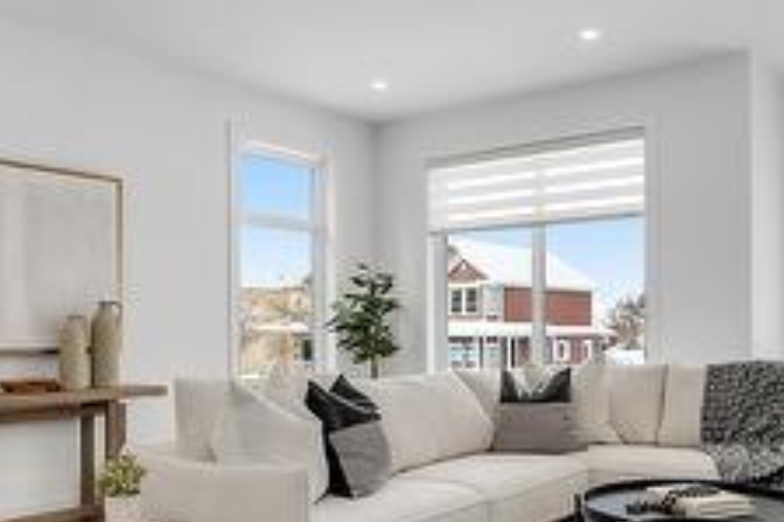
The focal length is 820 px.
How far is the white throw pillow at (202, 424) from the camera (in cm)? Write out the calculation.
Opposite edges: (200, 377), (200, 460)
Actual size ≈ 32.6 cm
Apparent size = 460 - 377 = 83 px
Distance from the camera = focal length · actual size / apparent size = 820 · 32.6 / 83 = 322.1 cm
